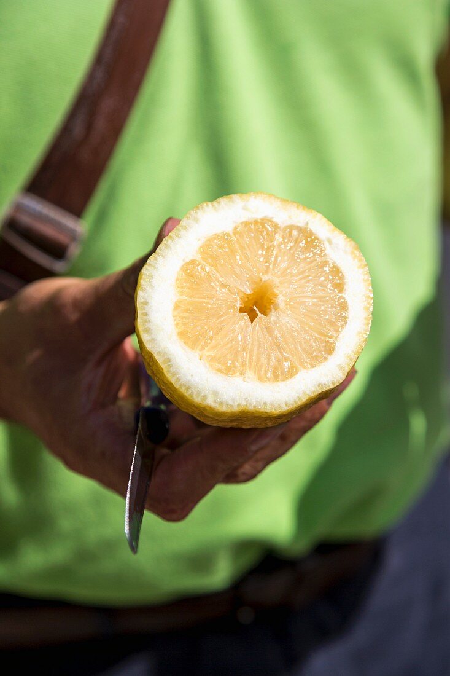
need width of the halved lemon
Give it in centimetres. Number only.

9.2

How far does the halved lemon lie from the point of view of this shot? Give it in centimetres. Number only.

36.4

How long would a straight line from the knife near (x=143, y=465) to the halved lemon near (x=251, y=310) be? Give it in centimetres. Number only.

7.4

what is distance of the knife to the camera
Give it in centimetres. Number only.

35.9

